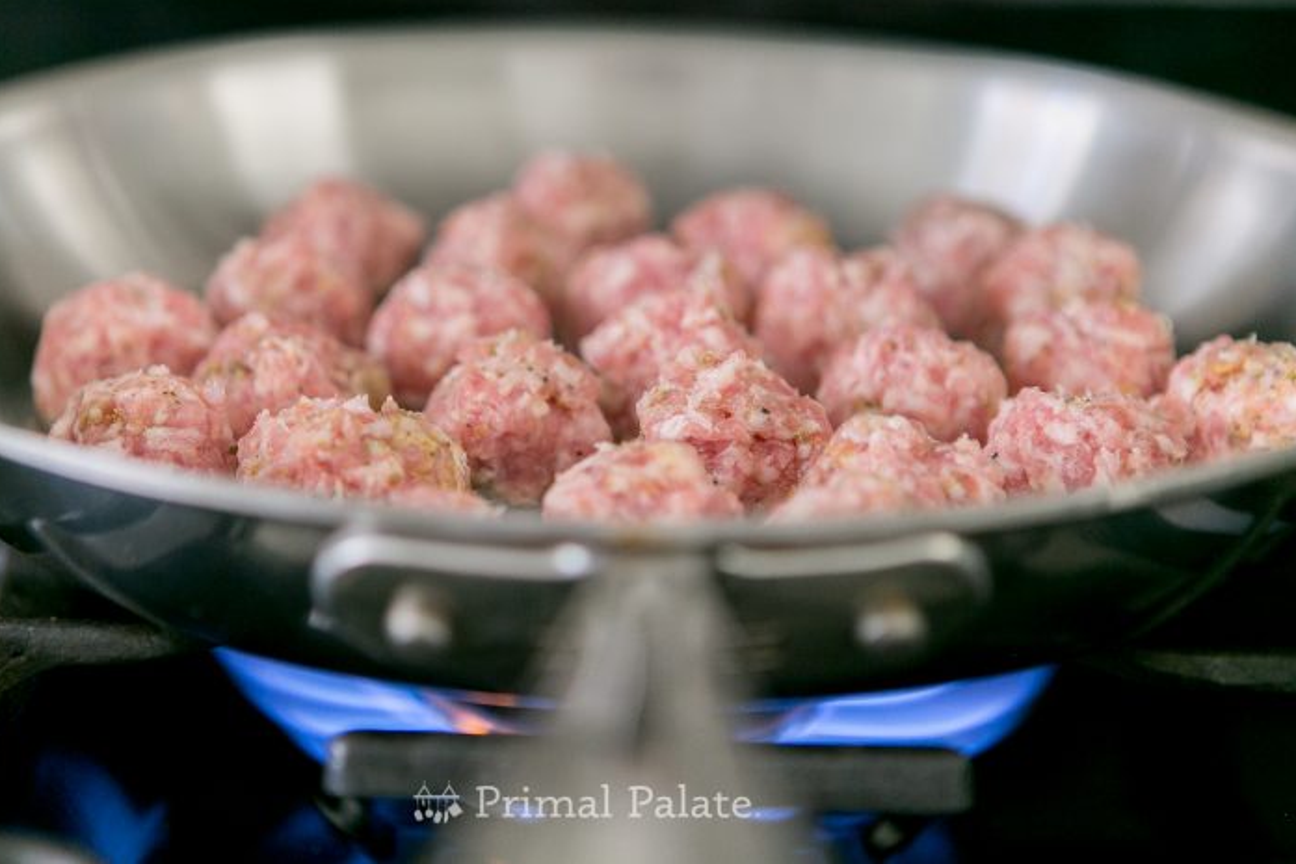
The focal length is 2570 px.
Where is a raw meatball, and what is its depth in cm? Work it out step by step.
Pixel: (350, 450)
Edge pixels: (240, 443), (465, 458)
Size in pixels = √((465 - 240)² + (458 - 443)²) = 225 px
True size ≈ 3.9 cm
Distance from the camera = focal length × true size / size in pixels = 2570 × 3.9 / 225 = 44.5 cm
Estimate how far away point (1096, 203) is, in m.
0.589
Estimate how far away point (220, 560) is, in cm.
40.0
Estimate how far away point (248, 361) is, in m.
0.497
